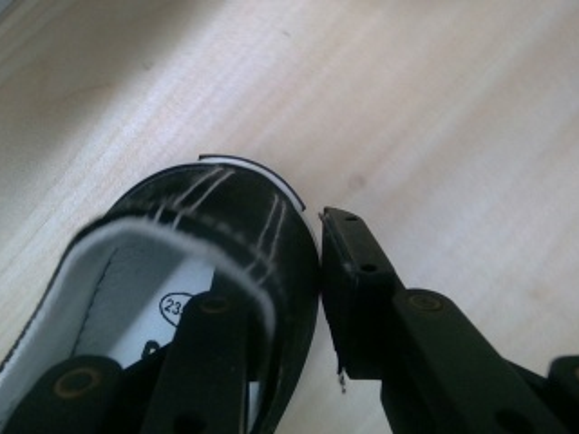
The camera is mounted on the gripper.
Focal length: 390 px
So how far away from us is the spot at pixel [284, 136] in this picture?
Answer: 140 mm
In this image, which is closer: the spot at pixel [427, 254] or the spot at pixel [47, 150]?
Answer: the spot at pixel [47, 150]
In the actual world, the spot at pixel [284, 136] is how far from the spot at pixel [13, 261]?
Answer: 105 mm
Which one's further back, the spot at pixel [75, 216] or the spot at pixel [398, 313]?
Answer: the spot at pixel [75, 216]
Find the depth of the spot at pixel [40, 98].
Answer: 128 mm
